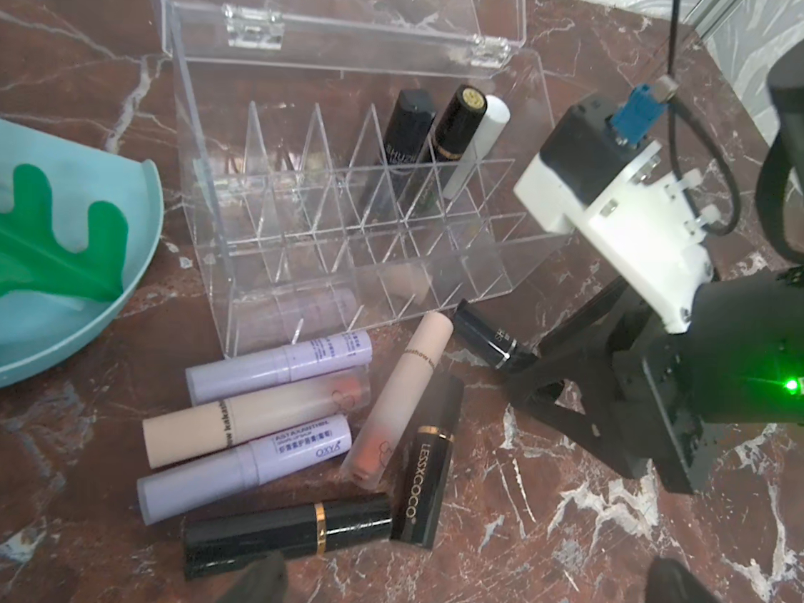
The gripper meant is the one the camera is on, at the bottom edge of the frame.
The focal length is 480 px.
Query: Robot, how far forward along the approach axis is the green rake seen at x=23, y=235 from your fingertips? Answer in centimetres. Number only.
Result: 12.4
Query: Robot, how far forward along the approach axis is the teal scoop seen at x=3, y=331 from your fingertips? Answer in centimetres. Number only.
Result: 10.2
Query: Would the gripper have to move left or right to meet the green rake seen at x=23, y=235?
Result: left
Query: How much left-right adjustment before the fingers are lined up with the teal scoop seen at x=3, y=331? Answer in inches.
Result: left by 7.1
